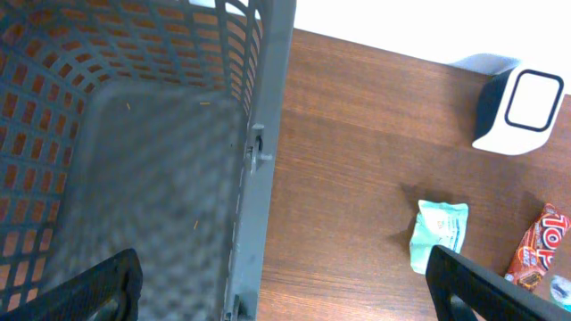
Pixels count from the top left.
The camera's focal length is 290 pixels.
The left-right offset of the teal packet @ <441, 217> with respect to the end effector is 0.235 m right.
Relative to the jaws, the side-to-side position of the basket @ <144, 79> is 0.215 m left.
